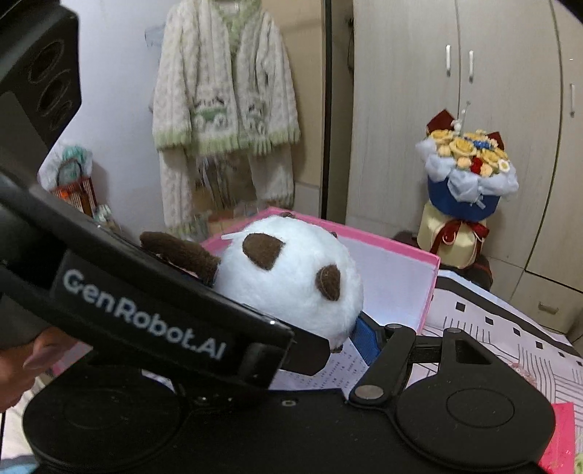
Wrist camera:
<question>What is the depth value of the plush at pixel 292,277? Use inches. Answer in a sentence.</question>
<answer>Measured from the camera, the plush at pixel 292,277 is 4.4 in away.</answer>
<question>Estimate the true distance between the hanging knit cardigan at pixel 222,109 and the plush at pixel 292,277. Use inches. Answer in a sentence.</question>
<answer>The distance separating the hanging knit cardigan at pixel 222,109 and the plush at pixel 292,277 is roughly 33.7 in.</answer>
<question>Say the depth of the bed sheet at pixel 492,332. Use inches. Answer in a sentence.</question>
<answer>The range from the camera to the bed sheet at pixel 492,332 is 11.1 in.</answer>
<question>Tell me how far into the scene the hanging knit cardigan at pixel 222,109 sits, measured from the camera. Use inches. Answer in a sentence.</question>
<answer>The picture puts the hanging knit cardigan at pixel 222,109 at a depth of 31.0 in.</answer>
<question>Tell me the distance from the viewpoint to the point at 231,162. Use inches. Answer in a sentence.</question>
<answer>Relative to the camera, the point at 231,162 sits at a depth of 51.0 in.</answer>
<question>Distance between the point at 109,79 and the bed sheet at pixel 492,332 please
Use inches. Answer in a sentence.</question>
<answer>The point at 109,79 and the bed sheet at pixel 492,332 sit about 62.9 in from each other.</answer>
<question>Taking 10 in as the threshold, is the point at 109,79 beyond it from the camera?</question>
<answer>yes</answer>
